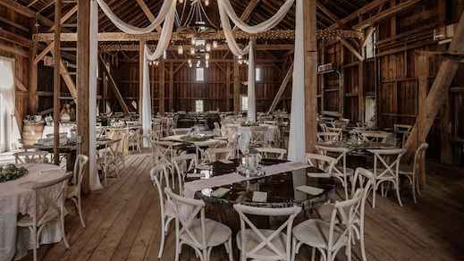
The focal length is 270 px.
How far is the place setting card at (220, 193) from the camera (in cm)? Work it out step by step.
Edges: (211, 196), (229, 188)
True span ≈ 17.6 cm
Span in the image = √((229 − 211)² + (196 − 188)²) = 20 px
Depth = focal length × true span ÷ span in the image = 270 × 17.6 ÷ 20 = 237.6 cm
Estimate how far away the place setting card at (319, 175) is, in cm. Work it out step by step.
Edges: (307, 175), (331, 175)
True span ≈ 26.0 cm
Span in the image = 331 − 307 = 24 px
Depth = focal length × true span ÷ span in the image = 270 × 26.0 ÷ 24 = 292.5 cm
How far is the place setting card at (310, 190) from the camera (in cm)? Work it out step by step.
Edges: (296, 187), (323, 193)
True span ≈ 25.4 cm
Span in the image = √((323 − 296)² + (193 − 187)²) = 28 px
Depth = focal length × true span ÷ span in the image = 270 × 25.4 ÷ 28 = 244.9 cm
